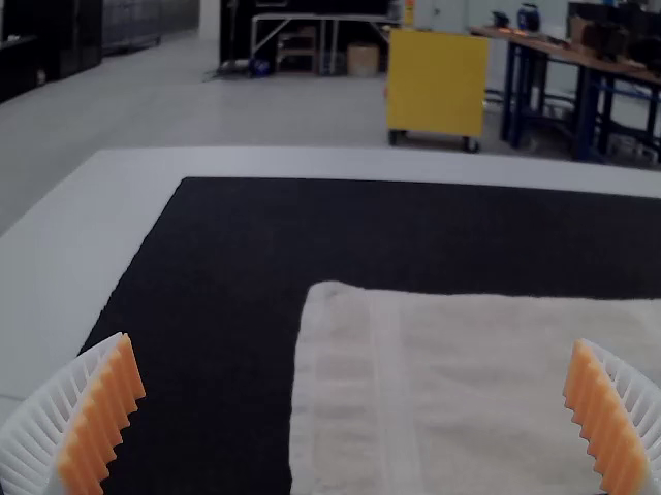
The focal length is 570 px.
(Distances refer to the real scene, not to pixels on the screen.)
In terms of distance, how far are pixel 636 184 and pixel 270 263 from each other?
76.7 cm

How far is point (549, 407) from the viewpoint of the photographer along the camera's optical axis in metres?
0.407

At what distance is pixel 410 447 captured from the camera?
369 millimetres

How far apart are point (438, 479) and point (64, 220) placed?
2.042 feet

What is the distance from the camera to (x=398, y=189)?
0.857m

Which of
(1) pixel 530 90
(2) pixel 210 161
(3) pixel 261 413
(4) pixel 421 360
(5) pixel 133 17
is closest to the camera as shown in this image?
(3) pixel 261 413

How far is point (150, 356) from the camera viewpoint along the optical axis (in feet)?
1.473

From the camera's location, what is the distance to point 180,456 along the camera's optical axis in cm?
34.9

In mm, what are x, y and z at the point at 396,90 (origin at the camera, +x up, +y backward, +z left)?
(1099, -3596, -260)

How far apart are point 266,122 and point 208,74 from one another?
8.072ft

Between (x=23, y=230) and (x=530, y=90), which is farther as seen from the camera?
(x=530, y=90)

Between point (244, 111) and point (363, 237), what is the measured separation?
13.580ft

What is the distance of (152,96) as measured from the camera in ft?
17.016

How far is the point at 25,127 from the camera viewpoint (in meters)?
4.338

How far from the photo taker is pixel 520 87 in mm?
4133

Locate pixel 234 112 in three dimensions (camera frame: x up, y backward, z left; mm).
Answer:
(1206, -4520, 1009)

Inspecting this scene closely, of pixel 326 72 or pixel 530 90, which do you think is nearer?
pixel 530 90

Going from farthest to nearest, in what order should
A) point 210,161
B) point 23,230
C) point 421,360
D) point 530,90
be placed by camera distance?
1. point 530,90
2. point 210,161
3. point 23,230
4. point 421,360

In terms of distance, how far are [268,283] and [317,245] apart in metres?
0.104

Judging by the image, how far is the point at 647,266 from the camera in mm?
653

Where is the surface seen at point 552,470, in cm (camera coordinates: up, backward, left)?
(-14.6, -34.5, -13.4)

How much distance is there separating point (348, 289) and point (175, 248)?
21.9 cm
